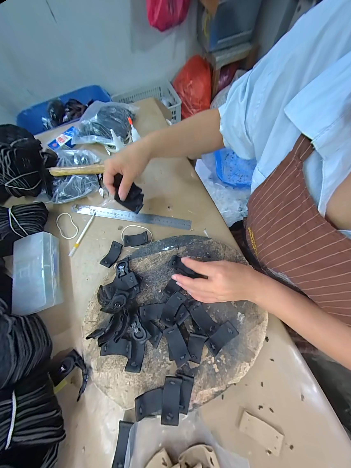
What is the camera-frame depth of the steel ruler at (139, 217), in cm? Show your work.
Opposite edges: (72, 207), (191, 225)
Physical span parallel to the image plane ≈ 30.2 cm
Span in pixels = √((191 - 72)² + (225 - 207)²) = 120 px
Focal length ≈ 150 px
Depth = focal length · physical span / span in pixels = 150 · 30.2 / 120 = 37.8 cm
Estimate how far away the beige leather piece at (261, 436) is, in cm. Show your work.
Opposite edges: (240, 418), (282, 447)
Physical span parallel to the image plane ≈ 8.0 cm
Span in pixels = √((282 - 240)² + (447 - 418)²) = 51 px
Depth = focal length · physical span / span in pixels = 150 · 8.0 / 51 = 23.5 cm
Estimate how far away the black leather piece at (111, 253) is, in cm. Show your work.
Opposite edges: (119, 243), (105, 266)
Physical span parallel to the image plane ≈ 6.3 cm
Span in pixels = √((119 - 105)² + (266 - 243)²) = 27 px
Depth = focal length · physical span / span in pixels = 150 · 6.3 / 27 = 35.0 cm
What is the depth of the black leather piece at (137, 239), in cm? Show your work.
Opposite edges: (123, 242), (148, 237)
Physical span parallel to the image plane ≈ 5.9 cm
Span in pixels = √((148 - 123)² + (242 - 237)²) = 25 px
Depth = focal length · physical span / span in pixels = 150 · 5.9 / 25 = 35.4 cm
